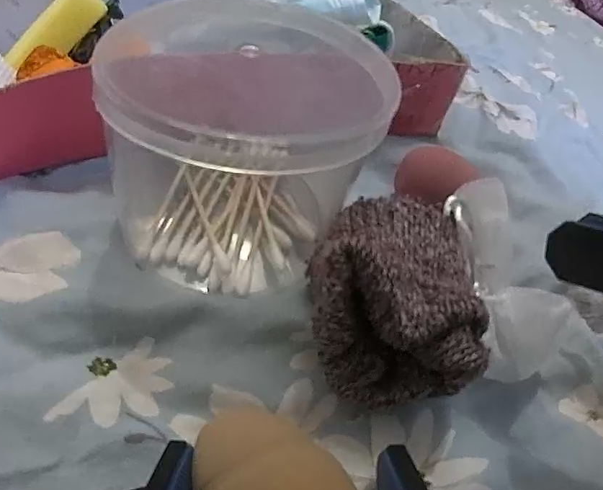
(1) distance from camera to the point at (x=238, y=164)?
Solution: 4.0 in
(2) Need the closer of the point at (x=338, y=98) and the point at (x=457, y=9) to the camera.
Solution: the point at (x=338, y=98)
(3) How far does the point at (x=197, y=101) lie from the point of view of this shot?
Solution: 4.1 in
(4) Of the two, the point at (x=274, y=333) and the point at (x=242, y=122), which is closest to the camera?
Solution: the point at (x=242, y=122)
